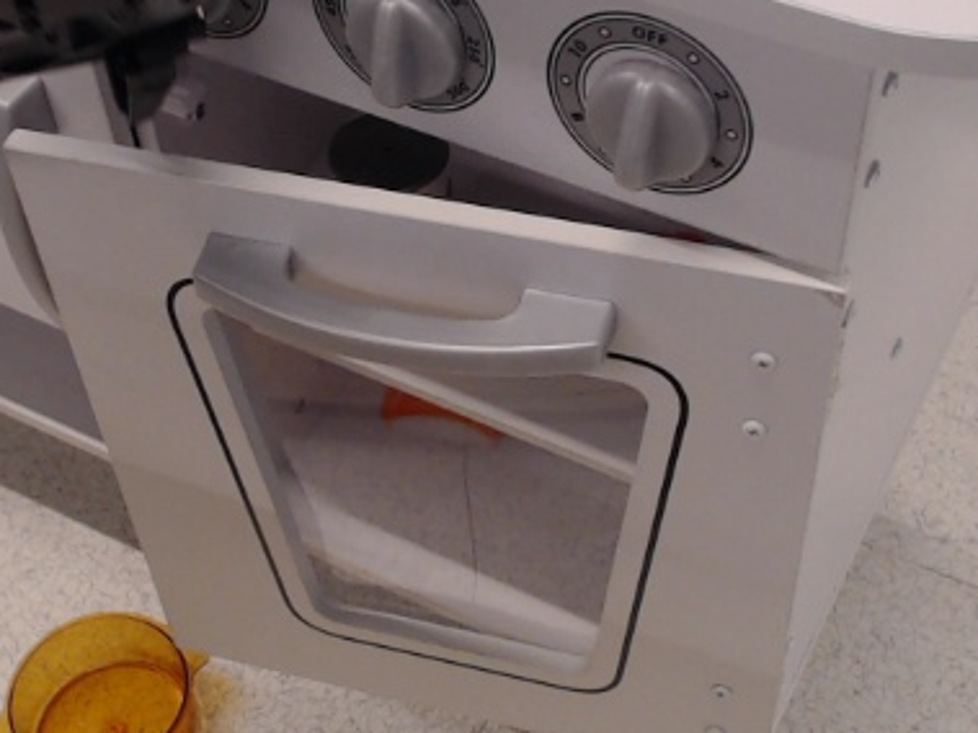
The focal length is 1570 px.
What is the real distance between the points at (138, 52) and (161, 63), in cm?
0.8
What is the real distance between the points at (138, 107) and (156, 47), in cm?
3.8
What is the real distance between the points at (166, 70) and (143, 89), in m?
0.014
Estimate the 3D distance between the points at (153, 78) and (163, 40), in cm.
1.4
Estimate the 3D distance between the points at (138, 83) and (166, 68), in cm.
1.2
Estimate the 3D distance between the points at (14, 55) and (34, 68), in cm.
1.0
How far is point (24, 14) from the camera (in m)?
0.352
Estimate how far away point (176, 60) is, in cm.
43.8
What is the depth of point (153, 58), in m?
0.436
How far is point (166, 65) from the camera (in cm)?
43.8
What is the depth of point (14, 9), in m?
0.348
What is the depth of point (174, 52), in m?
0.437
